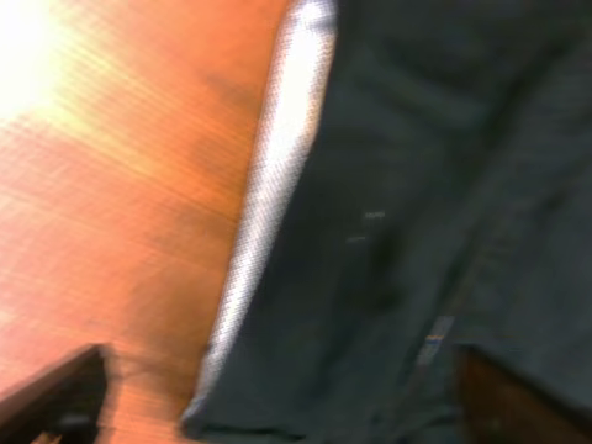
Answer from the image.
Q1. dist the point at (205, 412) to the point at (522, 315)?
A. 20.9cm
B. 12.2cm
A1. A

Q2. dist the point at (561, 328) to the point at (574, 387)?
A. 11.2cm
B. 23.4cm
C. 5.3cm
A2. C

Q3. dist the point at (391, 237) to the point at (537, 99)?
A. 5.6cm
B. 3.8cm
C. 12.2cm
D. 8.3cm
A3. C

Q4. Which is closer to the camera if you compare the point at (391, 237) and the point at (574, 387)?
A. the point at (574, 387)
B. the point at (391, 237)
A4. B

